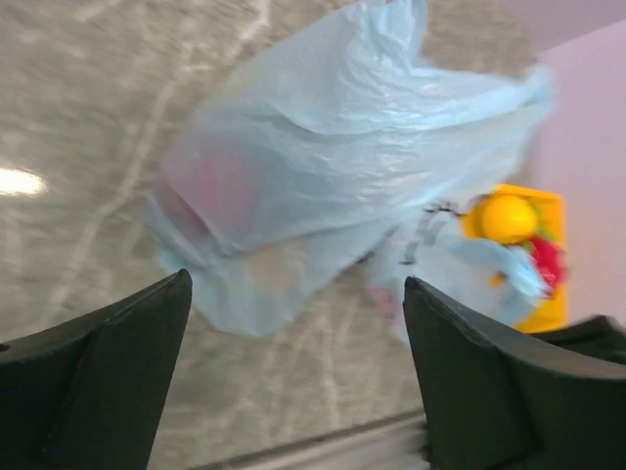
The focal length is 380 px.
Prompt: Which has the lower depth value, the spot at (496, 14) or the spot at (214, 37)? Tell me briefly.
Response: That's the spot at (214, 37).

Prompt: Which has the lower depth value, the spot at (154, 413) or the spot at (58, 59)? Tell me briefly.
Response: That's the spot at (154, 413).

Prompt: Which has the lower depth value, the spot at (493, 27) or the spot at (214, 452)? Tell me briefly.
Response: That's the spot at (214, 452).

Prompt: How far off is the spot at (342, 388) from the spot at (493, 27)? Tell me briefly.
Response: Somewhere around 689 millimeters.

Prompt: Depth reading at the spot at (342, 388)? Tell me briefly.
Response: Looks like 451 millimeters.

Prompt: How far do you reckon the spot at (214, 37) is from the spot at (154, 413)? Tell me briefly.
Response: That's roughly 350 millimeters.

